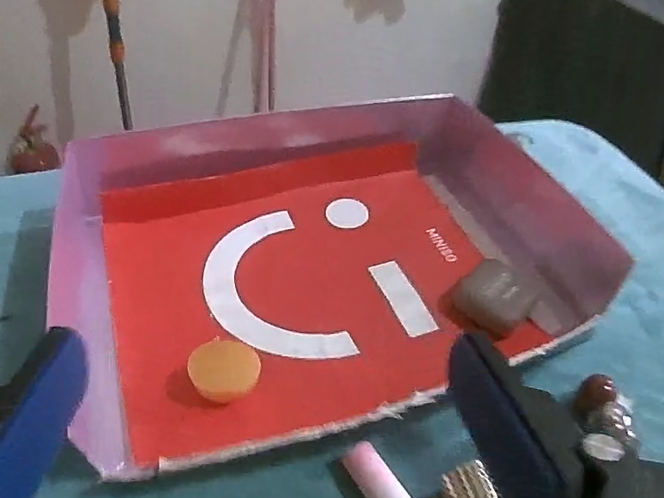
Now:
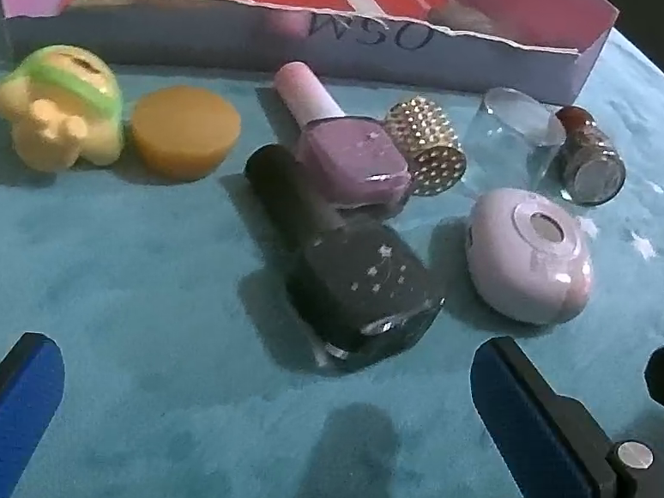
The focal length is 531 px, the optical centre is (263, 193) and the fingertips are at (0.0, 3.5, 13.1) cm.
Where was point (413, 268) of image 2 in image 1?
out of view
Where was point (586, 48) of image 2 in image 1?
[607, 303]
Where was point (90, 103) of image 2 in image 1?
out of view
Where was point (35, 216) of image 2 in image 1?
out of view
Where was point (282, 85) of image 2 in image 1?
[353, 469]
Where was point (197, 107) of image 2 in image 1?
out of view
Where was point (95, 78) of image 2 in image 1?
out of view
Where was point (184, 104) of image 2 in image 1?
out of view
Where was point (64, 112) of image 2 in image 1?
out of view
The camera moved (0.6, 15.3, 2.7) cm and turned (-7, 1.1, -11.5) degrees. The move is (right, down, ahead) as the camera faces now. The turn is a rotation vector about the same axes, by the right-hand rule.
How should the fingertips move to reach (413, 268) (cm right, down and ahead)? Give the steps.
Match in image 1: out of view, so can't triangulate
Depth by eye ≈ 14.0 cm
Right of the camera = (x - centre x) * depth / focal length = (413 - 263) * 14.0 / 531 = 4.0 cm
Down from the camera = (y - centre y) * depth / focal length = (268 - 193) * 14.0 / 531 = 2.0 cm
Offset = (right, down, depth) - fingertips = (4.0, 2.0, 14.0) - (0.0, 3.5, 13.1) = (4.0, -1.5, 0.9) cm
Would the fingertips close on that exact spot? maybe
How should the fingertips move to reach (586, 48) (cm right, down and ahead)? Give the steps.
Match in image 1: (607, 303)
Lens distortion: too large to triangulate
Depth by eye ≈ 24.6 cm
Right of the camera ≈ 17.8 cm
Down from the camera ≈ -8.0 cm
Offset = (right, down, depth) - fingertips = (17.8, -8.0, 24.6) - (0.0, 3.5, 13.1) = (17.8, -11.5, 11.5) cm
Would the fingertips close on that exact spot? no
